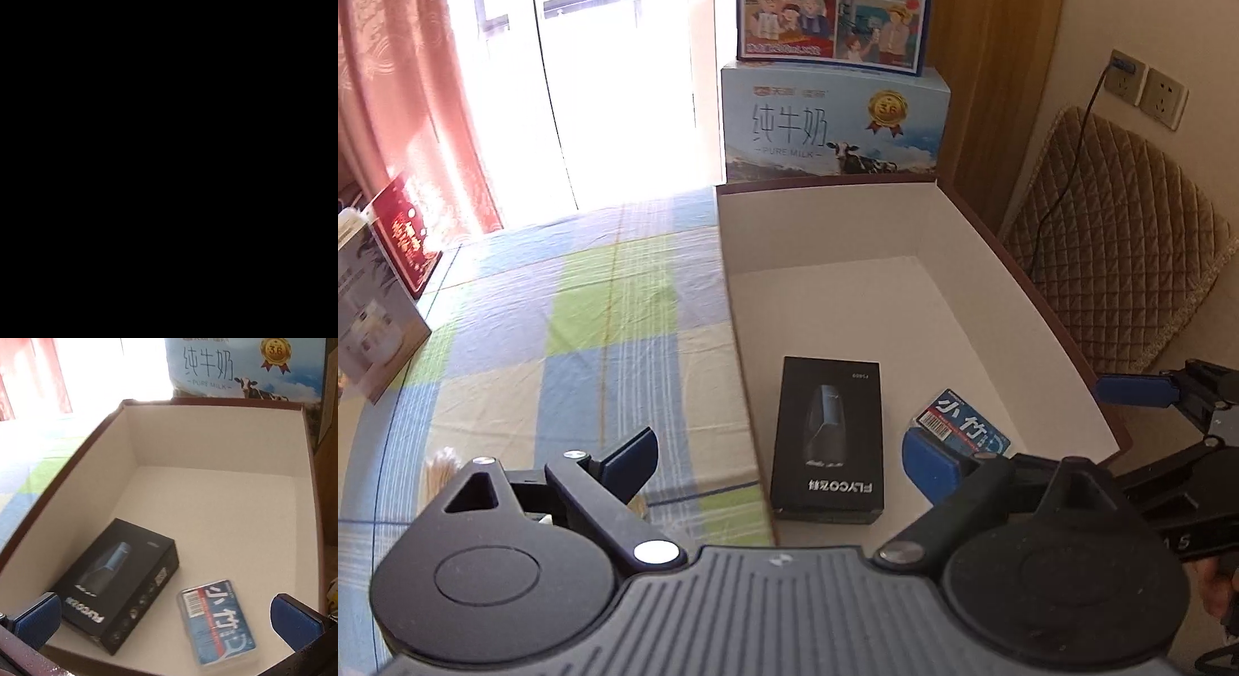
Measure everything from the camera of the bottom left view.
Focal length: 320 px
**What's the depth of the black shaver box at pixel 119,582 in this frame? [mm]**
I'd estimate 295 mm.

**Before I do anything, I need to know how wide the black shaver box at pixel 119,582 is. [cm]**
Around 8.7 cm, I'd say.

